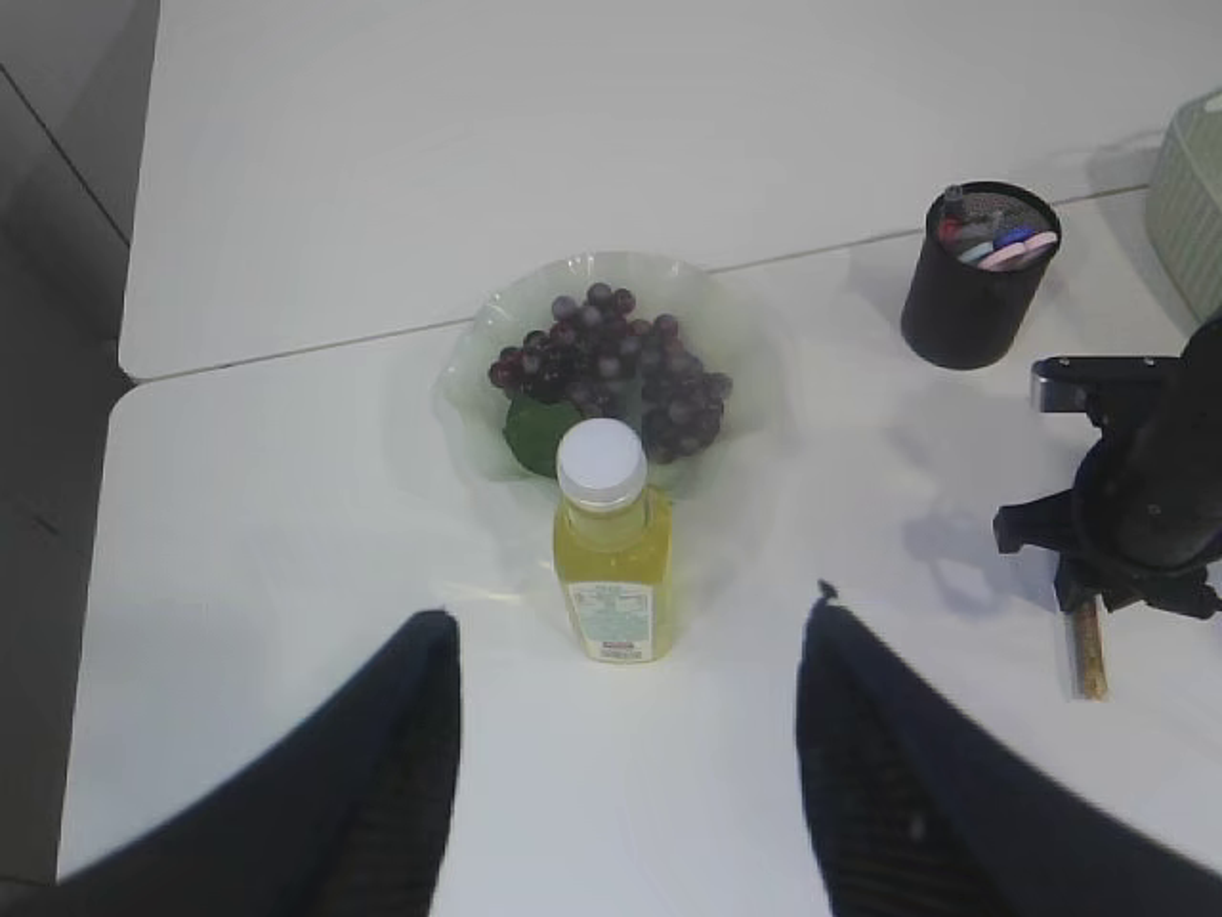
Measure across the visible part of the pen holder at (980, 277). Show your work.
Physical size ≈ 7.7 cm
Edges: (921, 247), (1029, 301)
Apparent size = √((1029 - 921)² + (301 - 247)²) = 121 px
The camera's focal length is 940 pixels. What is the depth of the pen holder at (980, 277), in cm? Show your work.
Depth = focal length · physical size / apparent size = 940 · 7.7 / 121 = 59.8 cm
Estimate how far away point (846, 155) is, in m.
0.795
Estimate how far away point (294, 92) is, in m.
0.899
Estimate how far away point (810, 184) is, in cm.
78.1
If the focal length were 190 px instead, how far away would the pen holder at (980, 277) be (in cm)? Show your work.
Depth = focal length · physical size / apparent size = 190 · 7.7 / 121 = 12.1 cm
